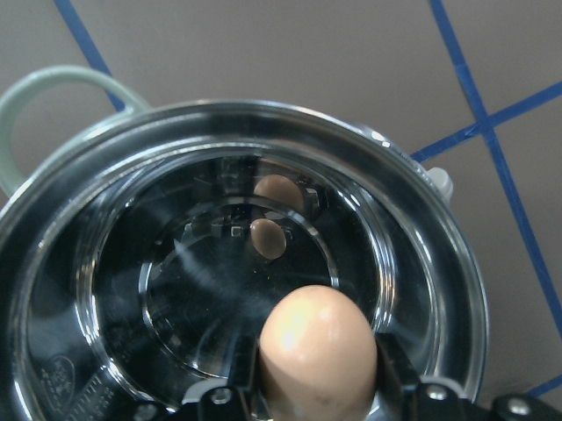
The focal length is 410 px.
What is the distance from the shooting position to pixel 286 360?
132 millimetres

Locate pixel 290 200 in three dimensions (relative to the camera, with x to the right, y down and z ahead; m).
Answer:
(0.003, -0.006, 0.261)

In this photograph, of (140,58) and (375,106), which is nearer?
(140,58)

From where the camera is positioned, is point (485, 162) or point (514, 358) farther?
point (514, 358)

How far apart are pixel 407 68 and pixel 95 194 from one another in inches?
9.29

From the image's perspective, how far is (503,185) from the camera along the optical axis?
32.6 centimetres

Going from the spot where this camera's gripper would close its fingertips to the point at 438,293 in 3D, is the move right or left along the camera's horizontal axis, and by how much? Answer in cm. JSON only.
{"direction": "right", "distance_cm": 6.5}

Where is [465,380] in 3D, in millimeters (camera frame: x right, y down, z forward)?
(89, 84, 199)

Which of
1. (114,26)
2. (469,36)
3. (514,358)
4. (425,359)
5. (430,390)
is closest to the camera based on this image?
(430,390)

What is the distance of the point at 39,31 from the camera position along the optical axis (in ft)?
0.91

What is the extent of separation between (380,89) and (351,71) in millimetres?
26

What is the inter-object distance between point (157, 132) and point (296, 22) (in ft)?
0.56

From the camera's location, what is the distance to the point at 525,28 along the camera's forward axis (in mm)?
307

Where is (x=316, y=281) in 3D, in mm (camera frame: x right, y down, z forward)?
(22, 49, 281)

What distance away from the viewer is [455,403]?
0.11 meters

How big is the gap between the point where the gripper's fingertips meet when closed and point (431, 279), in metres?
0.08

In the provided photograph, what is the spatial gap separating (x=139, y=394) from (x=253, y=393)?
0.604 feet

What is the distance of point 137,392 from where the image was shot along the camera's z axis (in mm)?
273

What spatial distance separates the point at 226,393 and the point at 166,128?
10.7 centimetres

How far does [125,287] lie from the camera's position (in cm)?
26.8

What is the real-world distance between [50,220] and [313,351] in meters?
0.13

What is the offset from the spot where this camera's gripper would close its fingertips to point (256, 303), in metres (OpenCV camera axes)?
(-0.032, 0.008, 0.127)

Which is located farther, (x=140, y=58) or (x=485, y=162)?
(x=485, y=162)

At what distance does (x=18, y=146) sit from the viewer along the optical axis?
0.942ft

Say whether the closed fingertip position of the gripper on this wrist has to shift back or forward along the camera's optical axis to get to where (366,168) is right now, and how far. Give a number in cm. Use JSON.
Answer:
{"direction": "forward", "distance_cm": 2.5}

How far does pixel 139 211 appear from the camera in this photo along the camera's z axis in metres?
0.24

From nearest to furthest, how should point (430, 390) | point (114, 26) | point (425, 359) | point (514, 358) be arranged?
point (430, 390), point (425, 359), point (114, 26), point (514, 358)
